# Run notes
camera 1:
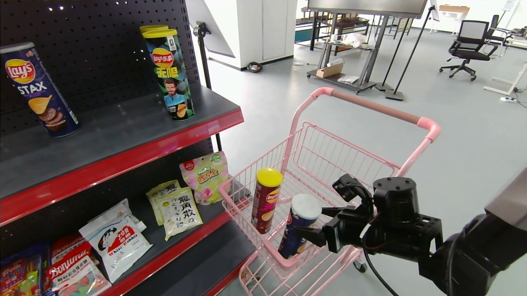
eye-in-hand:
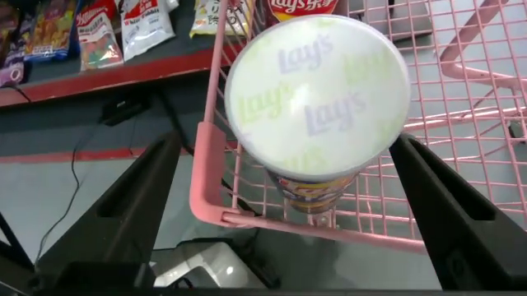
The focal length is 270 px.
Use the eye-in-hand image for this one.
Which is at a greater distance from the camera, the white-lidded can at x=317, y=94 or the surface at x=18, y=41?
The surface at x=18, y=41
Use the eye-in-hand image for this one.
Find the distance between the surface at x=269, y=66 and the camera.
9.3 cm
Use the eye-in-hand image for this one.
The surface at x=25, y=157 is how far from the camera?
132.8 cm
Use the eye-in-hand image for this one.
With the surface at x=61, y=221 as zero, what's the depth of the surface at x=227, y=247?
-53.8 cm
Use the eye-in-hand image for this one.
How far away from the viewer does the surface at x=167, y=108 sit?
103.4 cm
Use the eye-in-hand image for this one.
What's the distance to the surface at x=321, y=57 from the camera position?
9.0 cm
